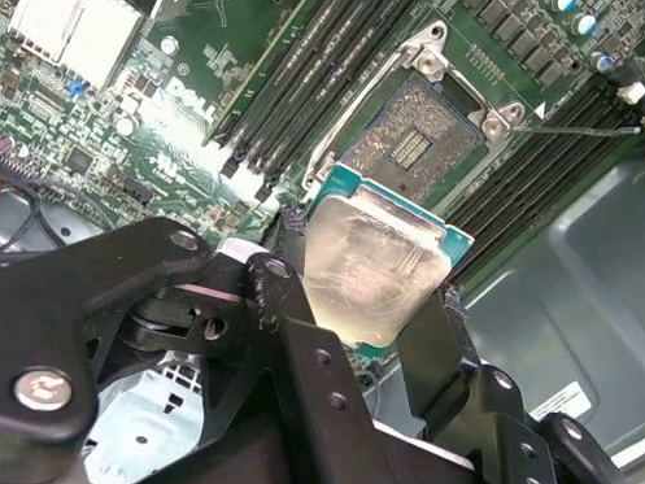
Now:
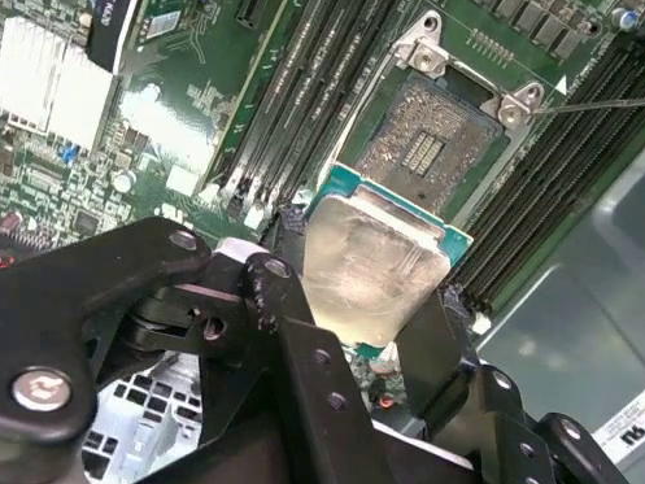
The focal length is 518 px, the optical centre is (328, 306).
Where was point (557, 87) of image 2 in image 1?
[536, 111]
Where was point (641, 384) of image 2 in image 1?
[570, 378]
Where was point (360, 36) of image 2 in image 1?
[373, 31]
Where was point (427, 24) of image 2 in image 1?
[434, 32]
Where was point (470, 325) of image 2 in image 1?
hidden
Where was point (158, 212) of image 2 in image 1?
[154, 163]
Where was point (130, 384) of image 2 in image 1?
hidden
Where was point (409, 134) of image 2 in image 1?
[401, 128]
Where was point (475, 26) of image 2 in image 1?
[475, 42]
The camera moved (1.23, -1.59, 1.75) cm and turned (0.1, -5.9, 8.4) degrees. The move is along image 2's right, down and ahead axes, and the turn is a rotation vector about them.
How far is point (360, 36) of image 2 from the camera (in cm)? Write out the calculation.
Match in image 1: (373, 31)
Lens distortion: small
Corrected for the turn = (373, 31) rotated by (-0.1, 5.9, -8.4) degrees = (386, 22)
Shift in x = 386 - 360 = 26 px
Pixels from centre = 386 - 328 = 58 px
Depth = (focal length * move right - pixels from centre * move ahead) / shift = (518 * 1.23 - 58 * 1.75) / 26 = (637.14 - 101.5) / 26 = 535.64 / 26 = 20.6 cm
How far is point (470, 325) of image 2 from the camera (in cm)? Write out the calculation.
Match in image 1: hidden, so can't triangulate
Estimated depth: about 28.1 cm
